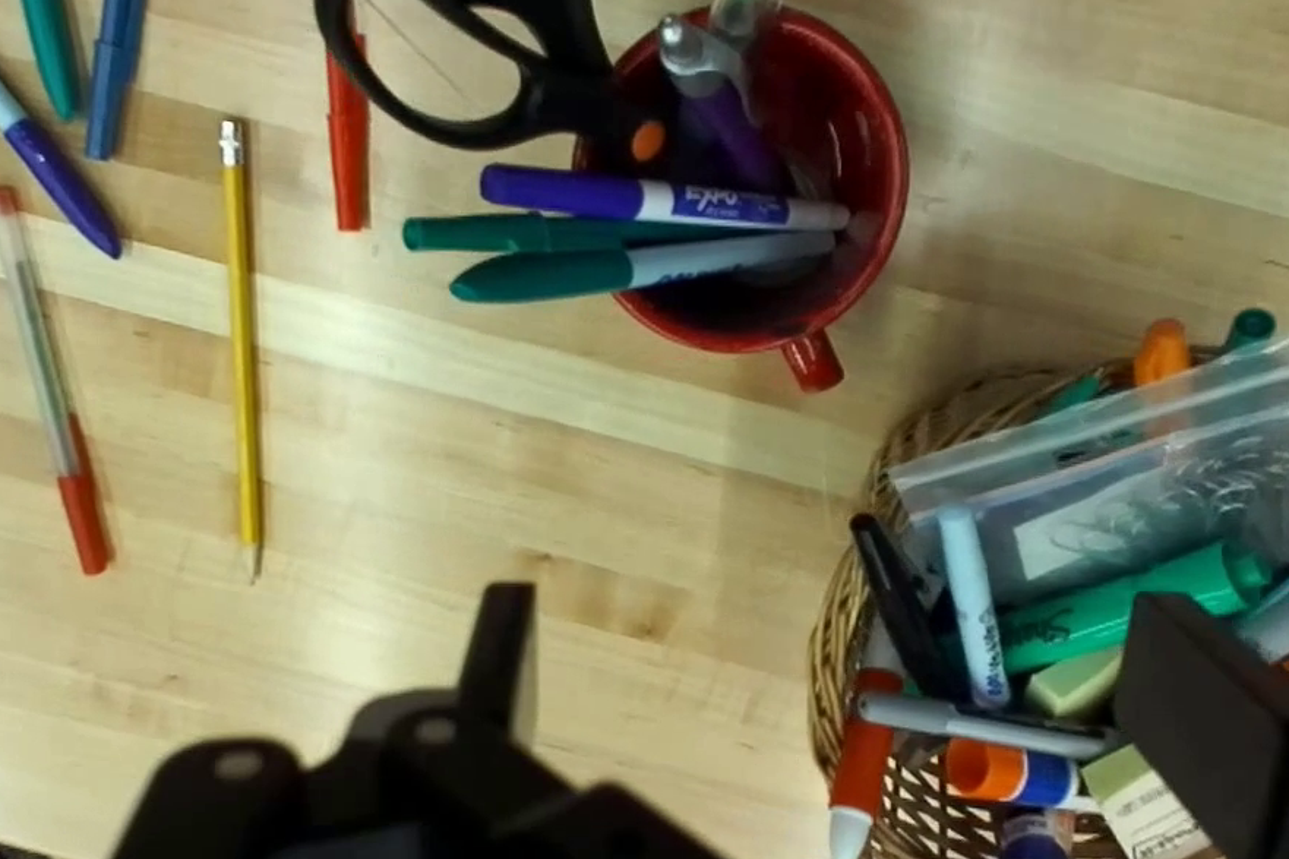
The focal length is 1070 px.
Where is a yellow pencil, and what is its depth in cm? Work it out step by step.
Position in the image: (243, 363)
Edges: (232, 117), (255, 576)
Size in pixels = √((255 − 232)² + (576 − 117)²) = 460 px
True size ≈ 17.3 cm
Depth = focal length × true size ÷ size in pixels = 1070 × 17.3 ÷ 460 = 40.2 cm
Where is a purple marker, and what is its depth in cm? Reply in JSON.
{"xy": [564, 189], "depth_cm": 27.2}
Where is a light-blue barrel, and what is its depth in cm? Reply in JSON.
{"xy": [695, 261], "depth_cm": 30.5}
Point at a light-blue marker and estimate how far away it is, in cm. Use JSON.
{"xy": [969, 603], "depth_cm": 26.7}
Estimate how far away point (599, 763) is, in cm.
44.6
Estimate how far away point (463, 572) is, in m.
0.423
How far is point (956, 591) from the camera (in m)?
0.267
